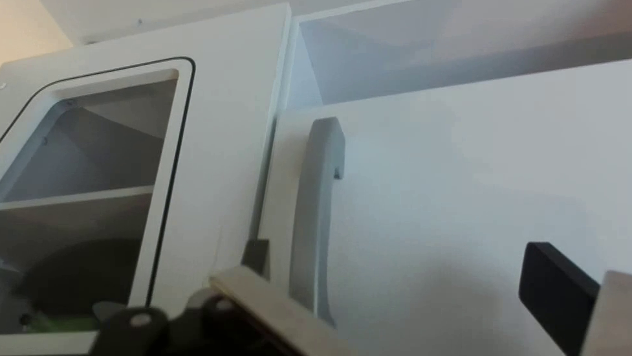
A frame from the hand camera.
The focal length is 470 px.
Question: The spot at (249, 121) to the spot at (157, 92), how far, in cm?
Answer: roughly 10.1 cm

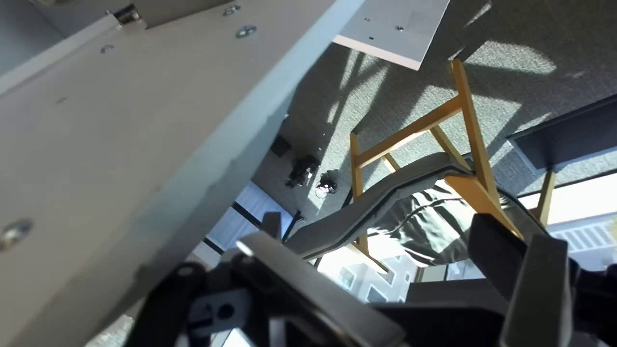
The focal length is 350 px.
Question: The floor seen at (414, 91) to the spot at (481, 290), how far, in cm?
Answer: roughly 93.0 cm

